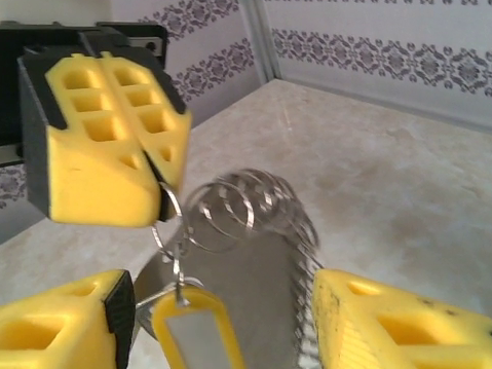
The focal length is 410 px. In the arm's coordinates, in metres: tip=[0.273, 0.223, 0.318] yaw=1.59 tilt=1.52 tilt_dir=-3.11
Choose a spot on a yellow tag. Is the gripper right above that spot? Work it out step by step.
Yellow tag: pixel (194, 339)
Spot straight below the gripper: below the image
Error right in the image ≈ -0.019 m
Error up in the image ≈ 0.012 m
Image right, in the arm's axes = (cos(yaw), sin(yaw)) = (cos(1.59), sin(1.59)) = (-0.019, 1.000)
Image up, in the arm's axes = (-sin(yaw), cos(yaw)) = (-1.000, -0.019)
Move = error right × image right + error up × image up = -0.019 × (-0.019, 1.000) + 0.012 × (-1.000, -0.019) = (-0.012, -0.019) m
Target = tip + move = (0.273, 0.223) + (-0.012, -0.019) = (0.261, 0.204) m
Distance to move = √((-0.012)² + (-0.019)²) = 0.022 m
Lined up (within 0.02 m)? 0.022 ≥ 0.02, so no
